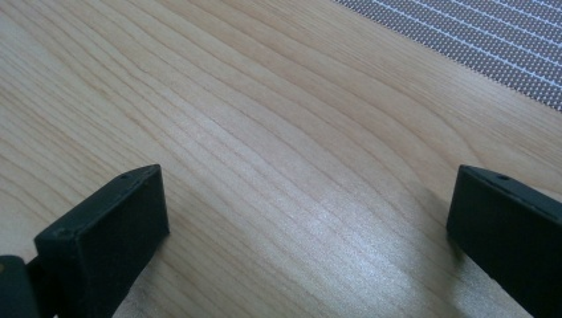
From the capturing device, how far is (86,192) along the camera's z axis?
0.101m

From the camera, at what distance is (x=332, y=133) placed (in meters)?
0.111

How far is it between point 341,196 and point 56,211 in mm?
98

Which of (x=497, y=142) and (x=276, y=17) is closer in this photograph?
(x=497, y=142)

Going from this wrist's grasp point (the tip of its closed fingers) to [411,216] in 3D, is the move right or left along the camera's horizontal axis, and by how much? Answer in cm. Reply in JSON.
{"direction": "right", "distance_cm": 3.5}

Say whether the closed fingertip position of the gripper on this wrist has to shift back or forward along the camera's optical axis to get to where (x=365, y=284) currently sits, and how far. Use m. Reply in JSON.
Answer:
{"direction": "back", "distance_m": 0.025}

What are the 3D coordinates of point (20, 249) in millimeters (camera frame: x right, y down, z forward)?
(-84, 29, 92)

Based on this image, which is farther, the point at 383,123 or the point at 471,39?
the point at 471,39

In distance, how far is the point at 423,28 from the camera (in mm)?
137

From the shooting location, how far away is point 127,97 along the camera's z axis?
0.392 feet

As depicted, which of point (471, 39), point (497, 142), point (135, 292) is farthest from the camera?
point (471, 39)

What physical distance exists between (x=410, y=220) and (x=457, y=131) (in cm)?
4.3

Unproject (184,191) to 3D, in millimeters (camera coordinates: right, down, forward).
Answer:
(-33, 12, 101)

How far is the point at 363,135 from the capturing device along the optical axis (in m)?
0.111

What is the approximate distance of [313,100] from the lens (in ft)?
0.388

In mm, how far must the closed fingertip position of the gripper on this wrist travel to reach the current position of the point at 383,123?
38

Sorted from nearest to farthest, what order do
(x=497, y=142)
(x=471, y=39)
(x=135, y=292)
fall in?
(x=135, y=292) < (x=497, y=142) < (x=471, y=39)

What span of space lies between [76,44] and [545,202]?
18.0 centimetres

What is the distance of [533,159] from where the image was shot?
10.6cm

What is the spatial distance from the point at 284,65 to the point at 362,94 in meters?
0.036

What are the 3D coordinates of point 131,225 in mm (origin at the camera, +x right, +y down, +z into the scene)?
(-35, 16, 68)

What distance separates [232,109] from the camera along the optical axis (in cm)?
11.6

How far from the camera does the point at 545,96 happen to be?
119 millimetres

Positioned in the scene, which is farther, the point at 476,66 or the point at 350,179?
the point at 476,66

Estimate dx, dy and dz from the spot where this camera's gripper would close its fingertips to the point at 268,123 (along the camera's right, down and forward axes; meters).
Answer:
(-0.014, -0.020, 0.001)

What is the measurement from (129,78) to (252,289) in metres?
0.101

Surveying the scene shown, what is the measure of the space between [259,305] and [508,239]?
66mm
